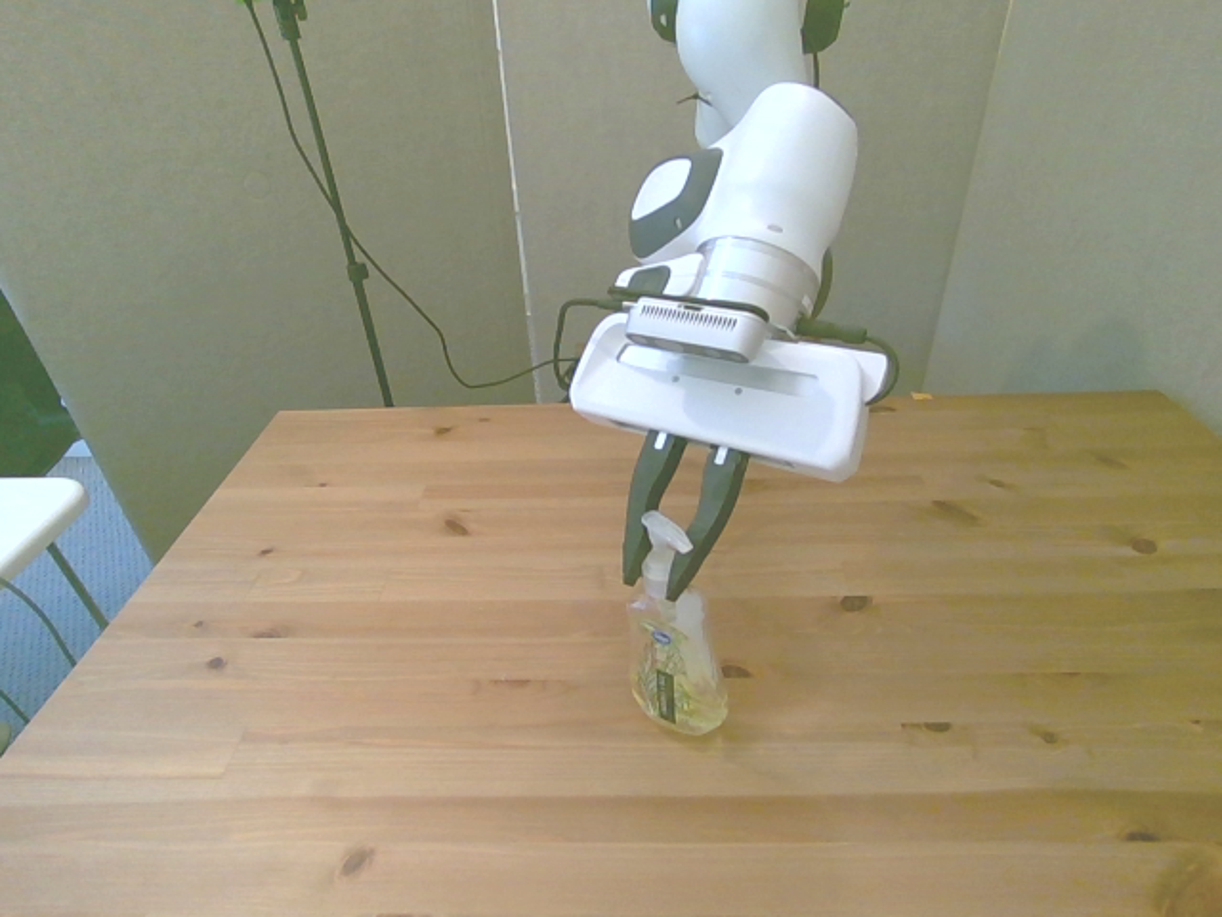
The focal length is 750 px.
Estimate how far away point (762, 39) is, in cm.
62.5
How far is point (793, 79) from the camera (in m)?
0.642
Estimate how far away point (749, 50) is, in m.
0.630
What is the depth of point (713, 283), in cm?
46.9
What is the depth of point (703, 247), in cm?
49.0
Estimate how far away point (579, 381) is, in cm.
52.5
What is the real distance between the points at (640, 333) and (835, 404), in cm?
14.4
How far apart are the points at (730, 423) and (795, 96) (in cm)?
22.0
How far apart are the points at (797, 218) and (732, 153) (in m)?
0.076
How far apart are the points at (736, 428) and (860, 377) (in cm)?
7.8
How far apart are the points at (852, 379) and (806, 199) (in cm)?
12.3
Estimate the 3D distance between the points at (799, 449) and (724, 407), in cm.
5.6
